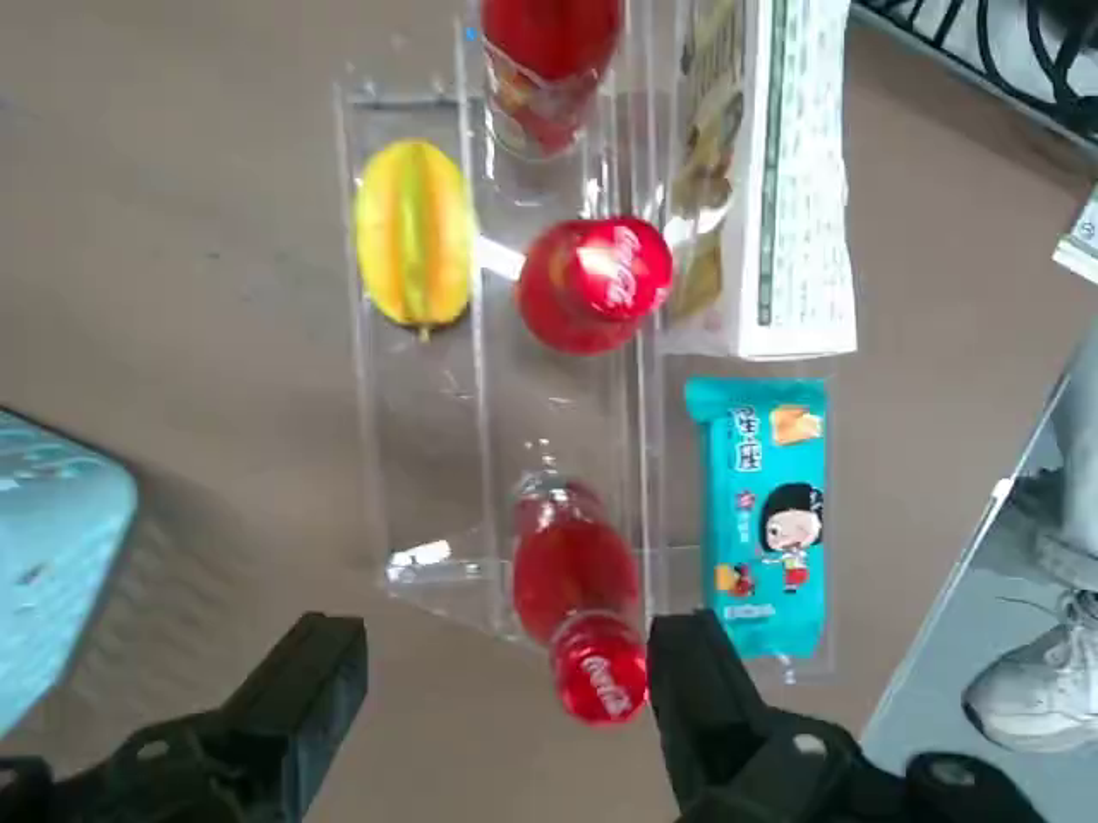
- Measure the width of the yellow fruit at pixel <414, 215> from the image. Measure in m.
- 0.066 meters.
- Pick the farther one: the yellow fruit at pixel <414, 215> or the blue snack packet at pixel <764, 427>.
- The yellow fruit.
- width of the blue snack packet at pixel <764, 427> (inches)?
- 1.9 inches.
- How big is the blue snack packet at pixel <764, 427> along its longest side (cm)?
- 11.7 centimeters.
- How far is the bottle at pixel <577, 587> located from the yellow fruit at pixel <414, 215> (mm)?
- 228 millimeters.
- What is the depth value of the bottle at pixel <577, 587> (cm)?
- 22.9 centimeters.
